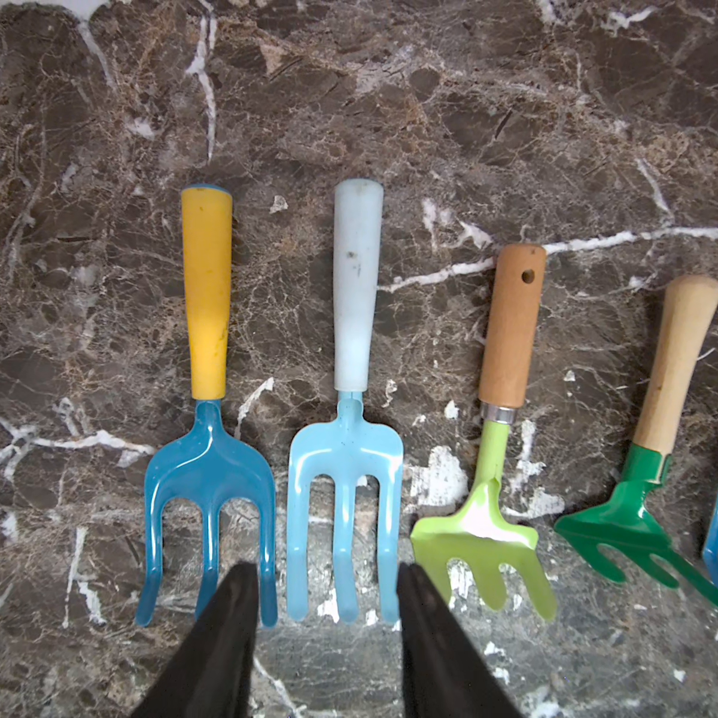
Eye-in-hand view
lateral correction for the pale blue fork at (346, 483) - right
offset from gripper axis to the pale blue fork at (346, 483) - right 1.1 cm and down 7.0 cm
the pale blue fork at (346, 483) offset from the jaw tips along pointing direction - 10.7 cm
